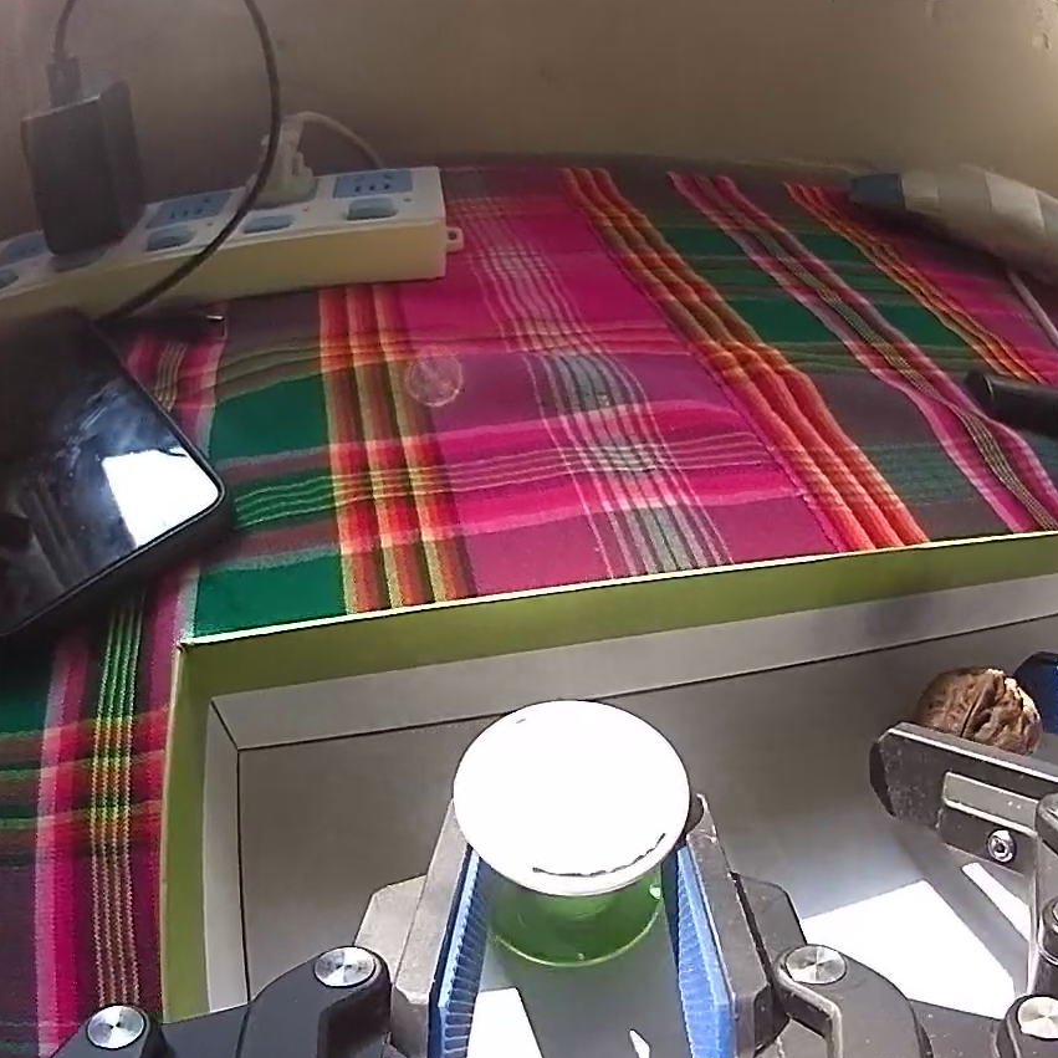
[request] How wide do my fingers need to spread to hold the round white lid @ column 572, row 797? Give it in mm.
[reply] 35
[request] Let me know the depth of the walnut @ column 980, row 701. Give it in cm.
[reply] 13.9
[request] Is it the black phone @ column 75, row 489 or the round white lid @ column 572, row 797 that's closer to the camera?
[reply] round white lid
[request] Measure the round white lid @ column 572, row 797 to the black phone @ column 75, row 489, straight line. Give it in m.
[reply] 0.165
